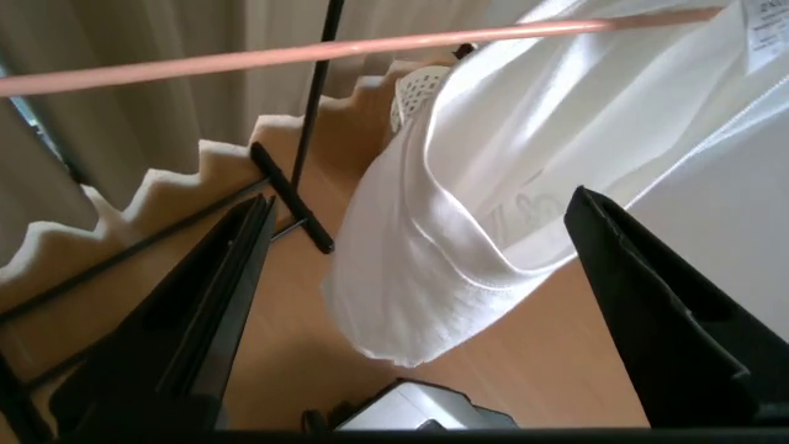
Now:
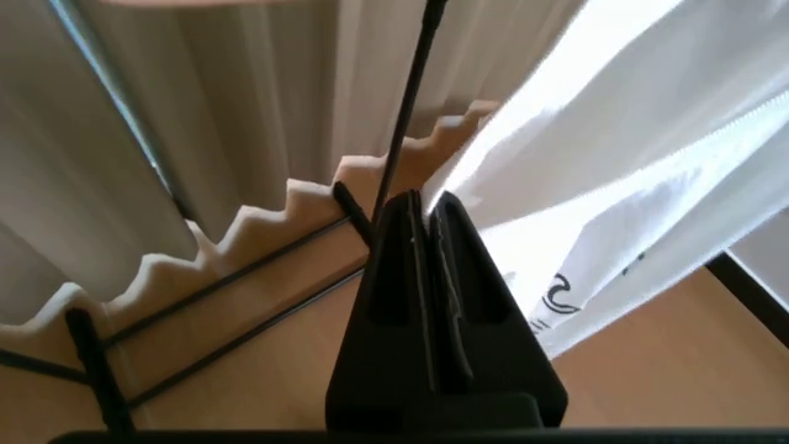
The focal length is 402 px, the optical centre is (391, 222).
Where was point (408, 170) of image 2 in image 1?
[328, 129]
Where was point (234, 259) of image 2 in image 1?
[143, 226]
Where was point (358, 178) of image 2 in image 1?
[276, 138]
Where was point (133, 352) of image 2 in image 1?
[28, 331]
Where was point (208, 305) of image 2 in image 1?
[116, 276]
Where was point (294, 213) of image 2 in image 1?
[209, 176]
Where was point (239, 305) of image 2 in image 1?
[152, 274]
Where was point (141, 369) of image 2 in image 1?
[39, 348]
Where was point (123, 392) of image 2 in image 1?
[19, 374]
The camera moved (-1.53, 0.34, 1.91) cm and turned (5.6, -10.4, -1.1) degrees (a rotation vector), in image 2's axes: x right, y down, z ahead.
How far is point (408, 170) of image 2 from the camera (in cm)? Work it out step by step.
Same point in image 1: (328, 129)
Lens distortion: small
With the camera's turn undone = (328, 129) rotated by (-5.6, 10.4, 1.1) degrees = (403, 170)
Disparity in x = 403 - 408 = -5 px, too small to triangulate
Estimated depth ~ 135.3 cm
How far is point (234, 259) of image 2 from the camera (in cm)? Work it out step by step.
Same point in image 1: (143, 226)
Lens distortion: small
With the camera's turn undone = (143, 226) rotated by (-5.6, 10.4, 1.1) degrees = (233, 260)
Disparity in x = 233 - 234 = -1 px, too small to triangulate
Estimated depth ~ 111.8 cm
